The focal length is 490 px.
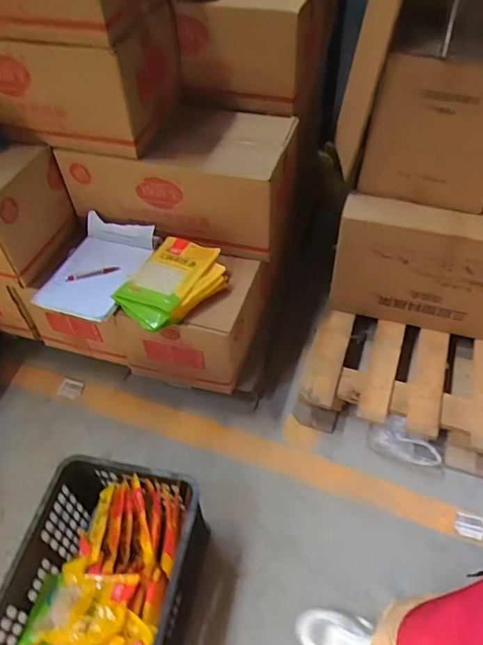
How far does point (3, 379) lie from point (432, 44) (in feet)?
5.19

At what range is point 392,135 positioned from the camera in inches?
49.51

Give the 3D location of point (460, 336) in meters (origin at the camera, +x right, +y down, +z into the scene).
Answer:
(0.700, 0.046, 1.557)

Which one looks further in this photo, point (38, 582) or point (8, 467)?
point (8, 467)

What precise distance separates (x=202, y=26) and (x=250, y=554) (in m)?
1.46

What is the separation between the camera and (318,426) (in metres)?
1.46

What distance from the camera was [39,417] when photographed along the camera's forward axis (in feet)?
4.94

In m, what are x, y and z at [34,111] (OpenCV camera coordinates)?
(-0.546, -0.555, 1.284)

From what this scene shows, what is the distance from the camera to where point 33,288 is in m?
1.37

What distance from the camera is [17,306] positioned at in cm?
147.2

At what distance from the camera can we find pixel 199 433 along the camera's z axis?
1440 mm

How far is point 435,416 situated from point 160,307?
2.582ft

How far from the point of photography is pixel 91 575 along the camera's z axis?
1.06 meters

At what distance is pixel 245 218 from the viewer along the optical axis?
1.31 meters

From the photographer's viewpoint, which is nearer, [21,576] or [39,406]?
[21,576]

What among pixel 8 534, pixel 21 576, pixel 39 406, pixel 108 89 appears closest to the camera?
pixel 21 576

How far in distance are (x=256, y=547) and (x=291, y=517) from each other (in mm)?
121

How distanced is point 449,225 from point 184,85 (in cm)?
86.2

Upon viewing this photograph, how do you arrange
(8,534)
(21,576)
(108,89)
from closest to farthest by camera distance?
(21,576) → (108,89) → (8,534)

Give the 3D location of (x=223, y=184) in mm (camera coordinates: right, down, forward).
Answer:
(-47, -351, 1239)

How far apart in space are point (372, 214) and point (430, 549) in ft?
2.86

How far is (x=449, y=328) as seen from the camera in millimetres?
1491

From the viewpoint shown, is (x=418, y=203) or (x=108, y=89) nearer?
(x=108, y=89)
